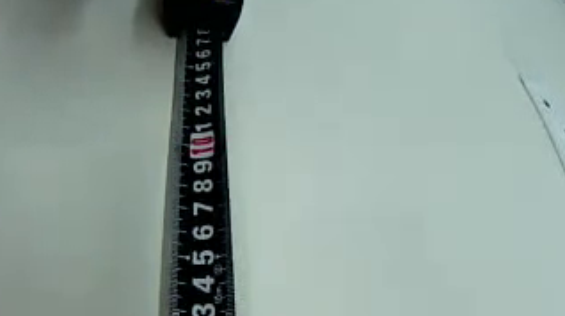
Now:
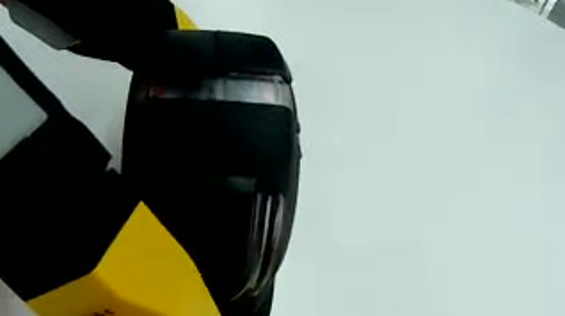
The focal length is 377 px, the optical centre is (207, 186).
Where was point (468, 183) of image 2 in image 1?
[396, 12]
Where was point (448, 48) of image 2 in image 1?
out of view
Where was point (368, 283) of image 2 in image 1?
[312, 35]
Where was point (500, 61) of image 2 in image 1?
out of view
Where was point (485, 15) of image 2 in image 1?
out of view
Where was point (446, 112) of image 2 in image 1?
out of view
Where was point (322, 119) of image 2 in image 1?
out of view
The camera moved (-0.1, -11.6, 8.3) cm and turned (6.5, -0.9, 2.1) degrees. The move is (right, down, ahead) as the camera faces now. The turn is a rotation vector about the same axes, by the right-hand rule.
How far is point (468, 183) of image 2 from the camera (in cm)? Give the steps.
In image 1: (396, 12)
Lens distortion: too large to triangulate
Depth ≈ 18.3 cm
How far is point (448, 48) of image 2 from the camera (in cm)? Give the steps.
In image 1: out of view, so can't triangulate
Depth ≈ 27.4 cm
